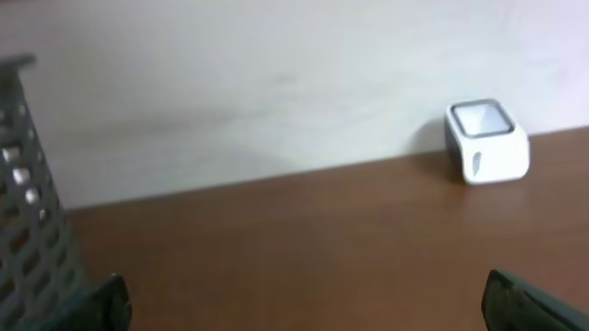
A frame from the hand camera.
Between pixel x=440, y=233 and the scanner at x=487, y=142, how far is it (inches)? 6.2 inches.
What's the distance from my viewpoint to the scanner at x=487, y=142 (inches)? 19.3 inches.
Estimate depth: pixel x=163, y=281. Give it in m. 0.454 metres.
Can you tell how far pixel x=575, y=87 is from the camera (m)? 0.581 metres.
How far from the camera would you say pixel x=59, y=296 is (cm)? 34.7 centimetres.
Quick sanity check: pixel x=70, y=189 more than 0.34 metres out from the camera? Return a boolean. True
